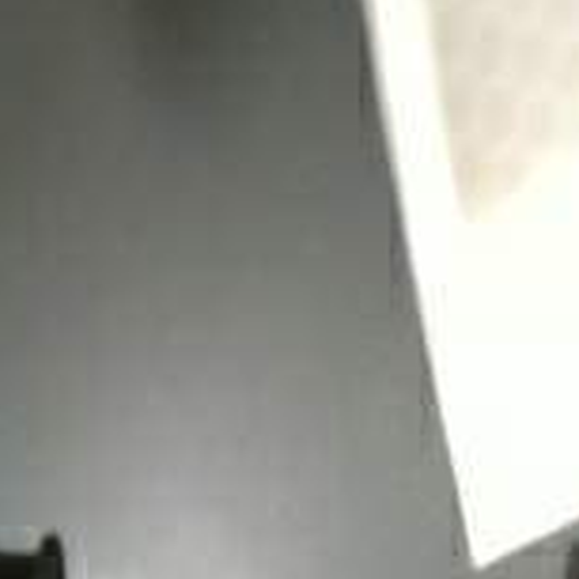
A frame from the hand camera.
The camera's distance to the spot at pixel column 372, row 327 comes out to 11.3 cm.
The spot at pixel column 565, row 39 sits 9.8 cm from the camera.
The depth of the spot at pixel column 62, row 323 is 11.7 cm.
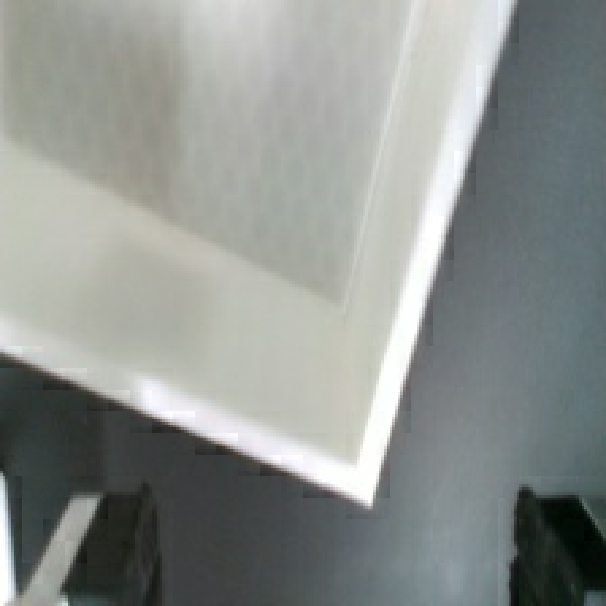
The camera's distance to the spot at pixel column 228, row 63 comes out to 10.9 cm.
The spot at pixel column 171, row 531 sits 15.2 cm from the camera.
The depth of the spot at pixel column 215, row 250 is 12.1 cm.
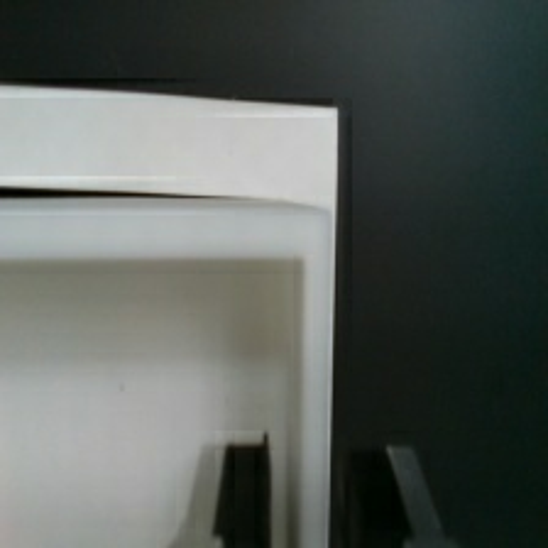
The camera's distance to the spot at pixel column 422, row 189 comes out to 18.2 cm.
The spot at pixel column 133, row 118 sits 14.2 cm from the camera.
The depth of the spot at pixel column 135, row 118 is 14.2 cm.
